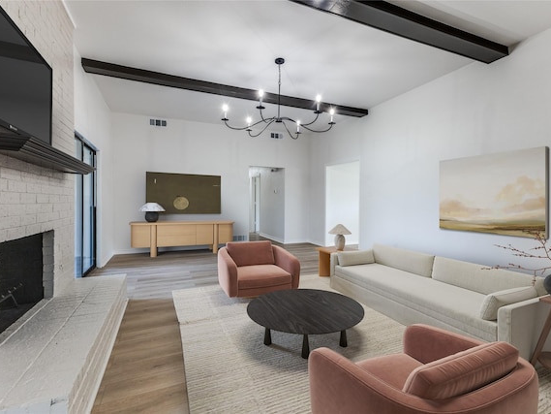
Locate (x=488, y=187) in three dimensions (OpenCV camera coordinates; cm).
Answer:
(284, -26, 374)

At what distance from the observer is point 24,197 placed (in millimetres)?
2074

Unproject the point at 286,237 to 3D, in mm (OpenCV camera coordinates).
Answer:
(316, 893, 8299)

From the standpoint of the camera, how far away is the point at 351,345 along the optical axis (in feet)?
8.24

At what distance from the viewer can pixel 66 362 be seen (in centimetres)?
162

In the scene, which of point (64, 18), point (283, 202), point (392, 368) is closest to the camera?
point (392, 368)

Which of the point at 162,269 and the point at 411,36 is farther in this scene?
the point at 162,269

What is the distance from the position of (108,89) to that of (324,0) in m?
4.35

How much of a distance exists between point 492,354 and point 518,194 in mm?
3191

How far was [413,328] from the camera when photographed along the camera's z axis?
68.7 inches

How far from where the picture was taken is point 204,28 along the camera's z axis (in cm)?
316

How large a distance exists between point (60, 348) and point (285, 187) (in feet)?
22.6

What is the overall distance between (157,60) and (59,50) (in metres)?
1.34

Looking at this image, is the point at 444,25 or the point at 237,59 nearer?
the point at 444,25

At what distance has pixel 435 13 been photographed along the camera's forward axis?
2.87 metres

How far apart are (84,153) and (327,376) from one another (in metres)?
4.91

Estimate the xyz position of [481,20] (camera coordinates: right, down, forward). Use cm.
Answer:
(221, -200, 301)

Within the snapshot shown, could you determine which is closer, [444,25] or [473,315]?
[473,315]

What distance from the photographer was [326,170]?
7.67 meters

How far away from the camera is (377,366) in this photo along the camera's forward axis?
1.57 m

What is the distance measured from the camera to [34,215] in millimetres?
2230

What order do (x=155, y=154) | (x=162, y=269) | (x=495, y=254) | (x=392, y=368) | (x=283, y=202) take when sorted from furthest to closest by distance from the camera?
(x=283, y=202)
(x=155, y=154)
(x=162, y=269)
(x=495, y=254)
(x=392, y=368)

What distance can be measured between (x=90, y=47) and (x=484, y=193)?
5.54 meters
